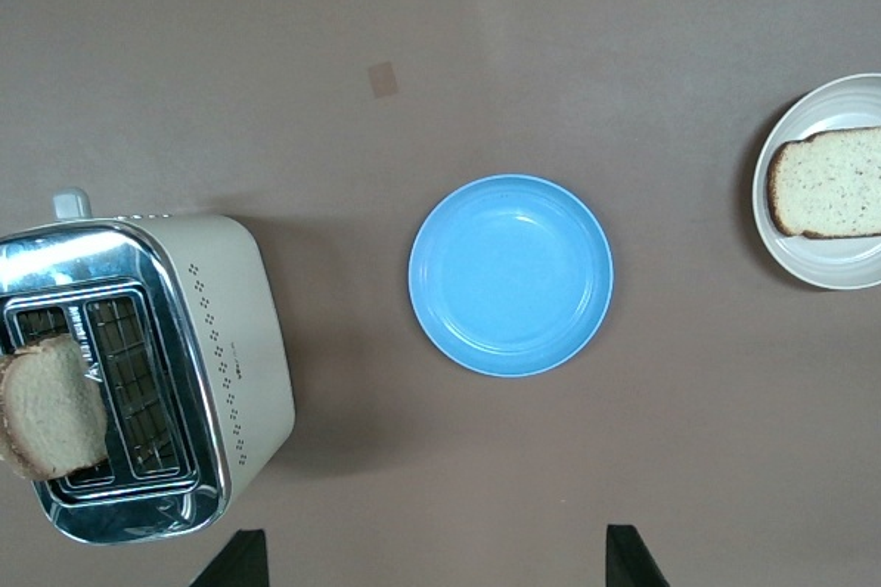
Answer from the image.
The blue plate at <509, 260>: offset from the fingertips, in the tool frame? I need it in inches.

Move 1.7 inches right, 3.4 inches up and 16.4 inches forward.

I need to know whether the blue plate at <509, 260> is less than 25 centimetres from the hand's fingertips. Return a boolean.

false

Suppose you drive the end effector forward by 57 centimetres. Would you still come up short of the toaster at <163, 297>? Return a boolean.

false

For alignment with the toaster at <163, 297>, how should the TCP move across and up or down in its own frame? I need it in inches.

The in-plane displacement from the gripper axis to the toaster at <163, 297> amounts to 8.4 inches left and 2.3 inches up.

